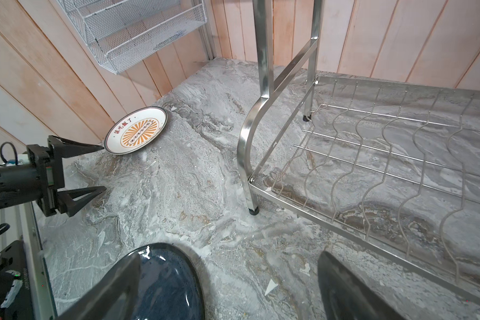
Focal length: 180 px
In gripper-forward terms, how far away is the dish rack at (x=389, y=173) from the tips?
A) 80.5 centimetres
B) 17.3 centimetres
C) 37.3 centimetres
B

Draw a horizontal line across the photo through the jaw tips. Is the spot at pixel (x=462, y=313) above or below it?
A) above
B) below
B

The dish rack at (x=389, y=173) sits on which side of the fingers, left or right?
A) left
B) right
B

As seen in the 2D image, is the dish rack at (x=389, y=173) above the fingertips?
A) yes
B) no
A

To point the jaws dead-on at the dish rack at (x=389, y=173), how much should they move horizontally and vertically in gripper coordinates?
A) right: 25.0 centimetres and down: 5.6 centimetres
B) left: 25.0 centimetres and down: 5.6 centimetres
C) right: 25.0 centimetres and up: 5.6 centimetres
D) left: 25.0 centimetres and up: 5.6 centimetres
A

